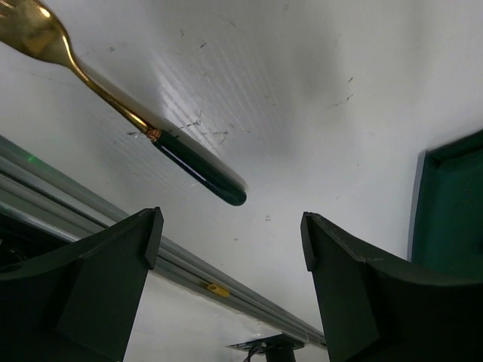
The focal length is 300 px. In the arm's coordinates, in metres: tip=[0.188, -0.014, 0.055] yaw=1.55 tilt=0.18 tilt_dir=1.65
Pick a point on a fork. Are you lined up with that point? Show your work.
Fork: pixel (31, 28)
Going straight down, the gripper lands at: (217, 149)
Offset right in the picture ≈ -0.069 m
Offset up in the picture ≈ 0.077 m
Picture right, in the arm's axes = (cos(yaw), sin(yaw)) = (cos(1.55), sin(1.55)) = (0.021, 1.000)
Picture up, in the arm's axes = (-sin(yaw), cos(yaw)) = (-1.000, 0.021)
Move = offset right × picture right + offset up × picture up = -0.069 × (0.021, 1.000) + 0.077 × (-1.000, 0.021) = (-0.078, -0.067) m
New position = tip + move = (0.188, -0.014) + (-0.078, -0.067) = (0.110, -0.081) m
Distance to move = √((-0.078)² + (-0.067)²) = 0.103 m
Lined up (within 0.02 m)? 0.103 ≥ 0.02, so no
